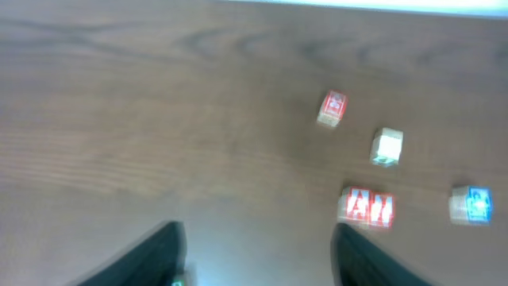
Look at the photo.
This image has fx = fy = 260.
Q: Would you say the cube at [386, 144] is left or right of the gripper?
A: right
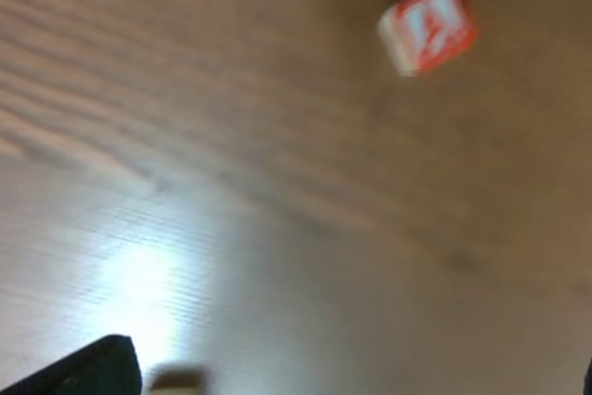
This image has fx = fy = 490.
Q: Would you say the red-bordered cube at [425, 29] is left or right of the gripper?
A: right
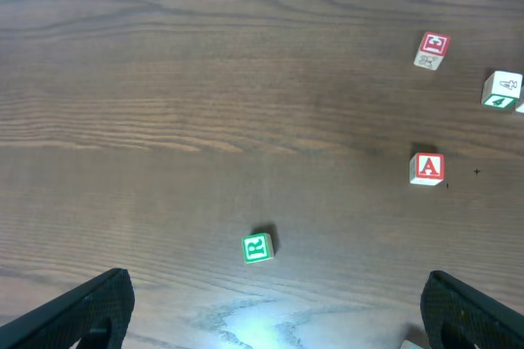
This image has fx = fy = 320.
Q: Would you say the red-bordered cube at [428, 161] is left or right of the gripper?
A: right
